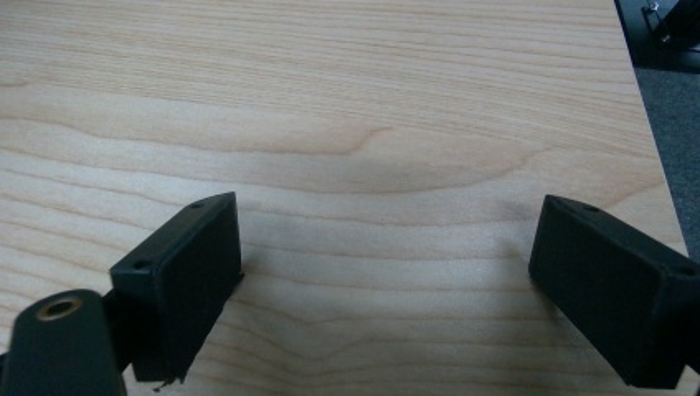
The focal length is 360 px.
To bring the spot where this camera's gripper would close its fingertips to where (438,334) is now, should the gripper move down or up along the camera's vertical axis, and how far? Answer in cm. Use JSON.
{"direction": "down", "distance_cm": 2.9}

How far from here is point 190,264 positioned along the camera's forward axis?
0.067m

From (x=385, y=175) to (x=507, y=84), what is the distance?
0.062m

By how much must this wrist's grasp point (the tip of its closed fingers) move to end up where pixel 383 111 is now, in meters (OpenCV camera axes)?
(0.003, -0.037, 0.015)

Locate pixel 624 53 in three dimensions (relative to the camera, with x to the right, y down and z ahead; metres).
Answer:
(0.109, -0.057, 0.141)

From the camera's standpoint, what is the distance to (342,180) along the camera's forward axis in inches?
4.51

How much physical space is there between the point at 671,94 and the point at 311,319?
1.277 metres

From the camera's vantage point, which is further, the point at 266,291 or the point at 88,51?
the point at 88,51

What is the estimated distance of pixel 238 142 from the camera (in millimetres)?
122

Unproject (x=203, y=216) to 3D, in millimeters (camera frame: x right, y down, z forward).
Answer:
(-30, 4, 74)

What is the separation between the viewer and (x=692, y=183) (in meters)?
0.839

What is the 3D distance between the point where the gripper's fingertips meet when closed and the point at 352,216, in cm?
0.9

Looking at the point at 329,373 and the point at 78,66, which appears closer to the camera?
the point at 329,373

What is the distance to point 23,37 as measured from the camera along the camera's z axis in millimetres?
147

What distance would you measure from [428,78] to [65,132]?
131 mm

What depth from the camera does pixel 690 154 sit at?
0.878 m

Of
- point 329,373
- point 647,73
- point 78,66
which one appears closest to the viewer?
point 329,373

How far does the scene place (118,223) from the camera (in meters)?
0.108

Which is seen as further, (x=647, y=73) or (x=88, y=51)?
(x=647, y=73)

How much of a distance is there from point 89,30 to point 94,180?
0.255ft

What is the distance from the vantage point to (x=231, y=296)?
0.321 feet

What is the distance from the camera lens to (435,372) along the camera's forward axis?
8.9 centimetres

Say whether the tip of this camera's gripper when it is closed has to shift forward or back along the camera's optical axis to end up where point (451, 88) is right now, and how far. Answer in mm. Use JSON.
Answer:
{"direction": "forward", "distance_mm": 20}

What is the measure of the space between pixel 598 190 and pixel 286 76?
0.114 metres

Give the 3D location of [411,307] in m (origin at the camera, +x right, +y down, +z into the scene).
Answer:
(0.017, 0.030, 0.096)

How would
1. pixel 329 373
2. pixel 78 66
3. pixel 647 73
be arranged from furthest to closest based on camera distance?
pixel 647 73, pixel 78 66, pixel 329 373
